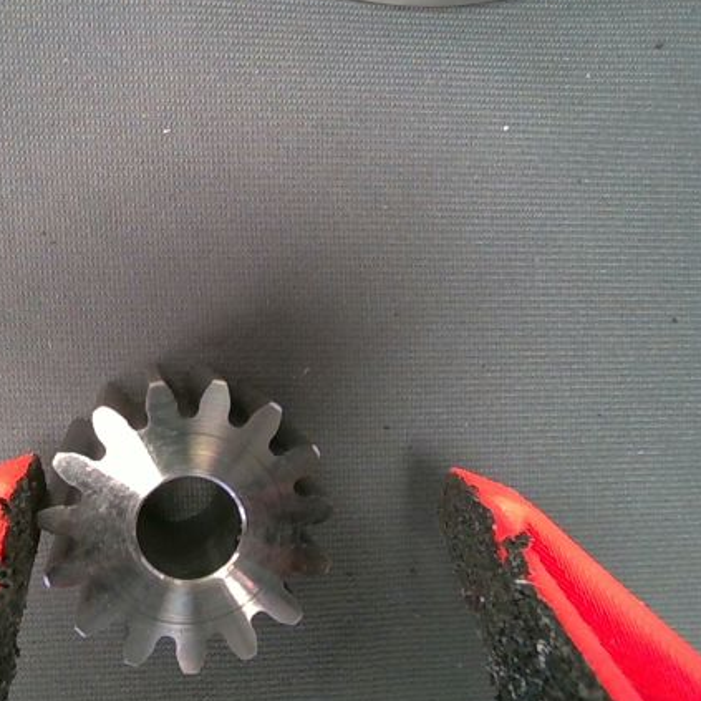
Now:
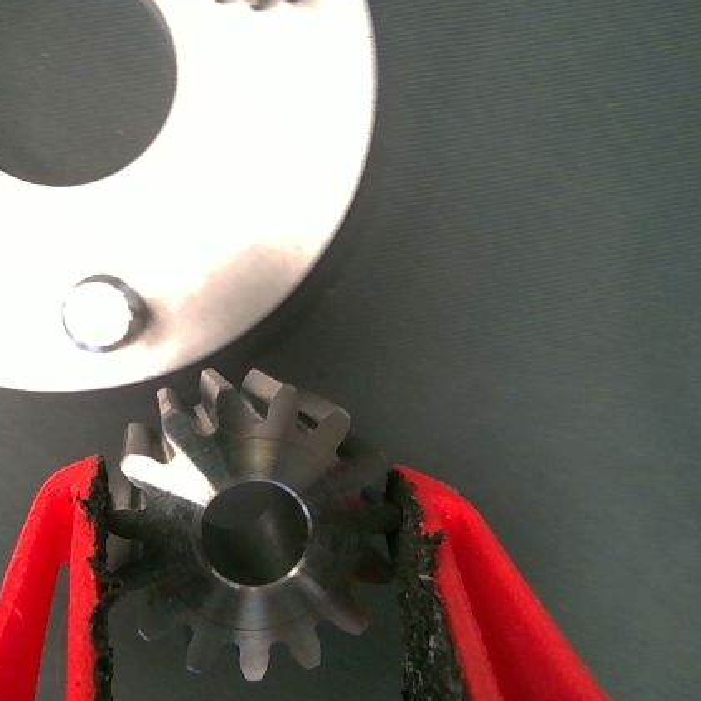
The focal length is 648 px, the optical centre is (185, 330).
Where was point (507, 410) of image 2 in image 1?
out of view
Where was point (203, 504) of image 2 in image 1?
moved
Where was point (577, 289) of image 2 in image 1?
out of view
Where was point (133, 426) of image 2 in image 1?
on the gripper
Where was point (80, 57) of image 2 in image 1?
out of view
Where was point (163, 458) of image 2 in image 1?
on the gripper
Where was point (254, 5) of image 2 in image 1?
out of view
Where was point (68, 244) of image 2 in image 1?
out of view
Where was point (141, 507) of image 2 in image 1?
on the gripper
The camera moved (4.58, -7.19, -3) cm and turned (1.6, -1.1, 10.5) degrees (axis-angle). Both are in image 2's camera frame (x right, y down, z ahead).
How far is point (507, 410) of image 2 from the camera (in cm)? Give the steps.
Same point in image 1: out of view, so can't triangulate
Estimated depth: about 15.0 cm
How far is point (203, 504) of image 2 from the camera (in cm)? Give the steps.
Same point in image 1: it moved, so can't triangulate
Estimated depth: about 8.5 cm
